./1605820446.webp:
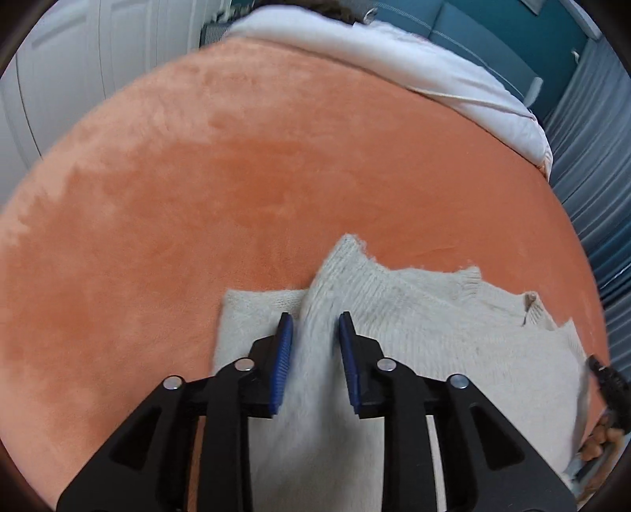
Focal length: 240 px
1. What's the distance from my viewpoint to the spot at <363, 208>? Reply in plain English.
Along the camera's viewing axis, the spot at <363, 208> is 23.8 cm out.
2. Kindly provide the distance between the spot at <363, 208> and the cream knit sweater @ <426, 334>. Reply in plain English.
The straight-line distance between the spot at <363, 208> and the cream knit sweater @ <426, 334> is 13.5 cm.
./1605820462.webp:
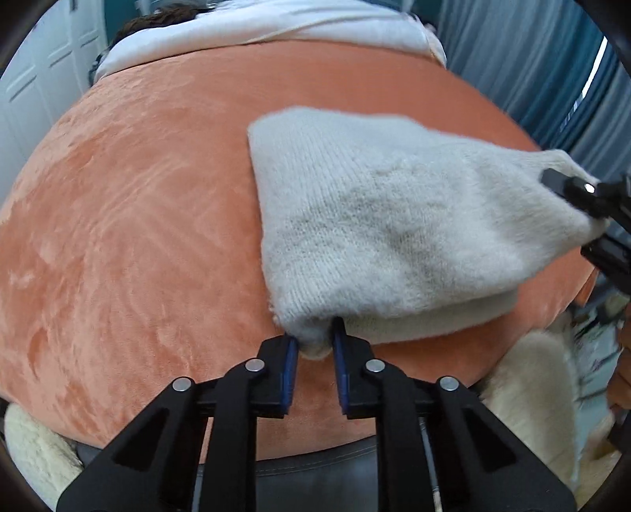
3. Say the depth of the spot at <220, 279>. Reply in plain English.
In camera coordinates, the spot at <220, 279> has a depth of 18.4 cm.
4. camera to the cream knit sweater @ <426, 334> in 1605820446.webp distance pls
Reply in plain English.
The cream knit sweater @ <426, 334> in 1605820446.webp is at a depth of 16.4 cm.
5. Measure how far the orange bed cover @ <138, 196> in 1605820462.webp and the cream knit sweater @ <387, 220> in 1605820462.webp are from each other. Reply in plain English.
Measured in 3D, the distance from the orange bed cover @ <138, 196> in 1605820462.webp to the cream knit sweater @ <387, 220> in 1605820462.webp is 24.7 cm.
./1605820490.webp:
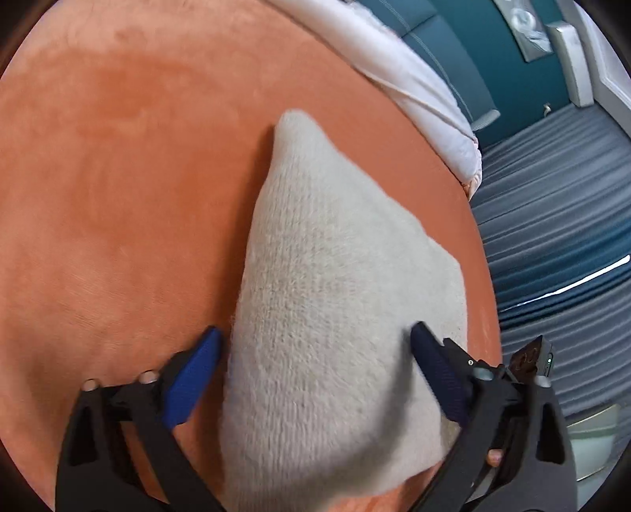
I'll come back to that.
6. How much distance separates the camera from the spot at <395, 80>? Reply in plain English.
The spot at <395, 80> sits 65.2 cm from the camera.
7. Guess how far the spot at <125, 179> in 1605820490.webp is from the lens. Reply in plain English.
Relative to the camera, the spot at <125, 179> in 1605820490.webp sits at a depth of 11.1 cm.
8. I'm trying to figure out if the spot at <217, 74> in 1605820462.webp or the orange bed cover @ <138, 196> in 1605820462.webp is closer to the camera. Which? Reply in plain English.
Measured from the camera, the closer of the spot at <217, 74> in 1605820462.webp and the orange bed cover @ <138, 196> in 1605820462.webp is the orange bed cover @ <138, 196> in 1605820462.webp.
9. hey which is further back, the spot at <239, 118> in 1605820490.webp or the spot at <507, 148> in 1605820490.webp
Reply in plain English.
Of the two, the spot at <239, 118> in 1605820490.webp and the spot at <507, 148> in 1605820490.webp, the farther is the spot at <507, 148> in 1605820490.webp.
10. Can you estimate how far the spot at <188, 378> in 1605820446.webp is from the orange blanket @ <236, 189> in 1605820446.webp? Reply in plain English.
The spot at <188, 378> in 1605820446.webp lies at a distance from the orange blanket @ <236, 189> in 1605820446.webp of about 15.9 cm.
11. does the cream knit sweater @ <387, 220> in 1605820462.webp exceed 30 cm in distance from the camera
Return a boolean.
False
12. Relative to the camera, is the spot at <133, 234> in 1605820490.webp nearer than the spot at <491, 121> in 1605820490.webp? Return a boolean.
True
